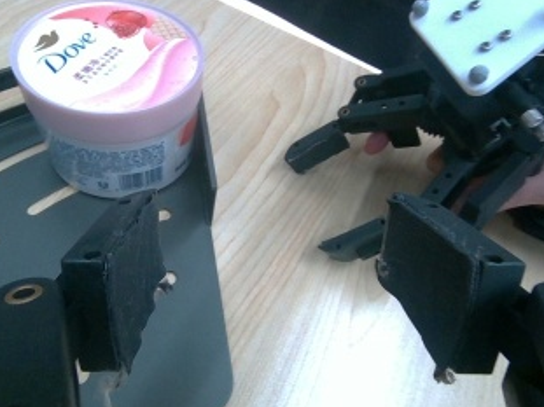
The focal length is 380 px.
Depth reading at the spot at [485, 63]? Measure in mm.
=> 157
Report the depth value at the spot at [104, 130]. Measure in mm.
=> 174
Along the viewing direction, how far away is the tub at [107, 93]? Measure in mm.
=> 174
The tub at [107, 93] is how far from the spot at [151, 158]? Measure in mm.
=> 41
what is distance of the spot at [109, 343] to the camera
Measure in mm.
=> 71
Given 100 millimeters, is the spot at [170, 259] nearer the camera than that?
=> No
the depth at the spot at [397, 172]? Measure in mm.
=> 289
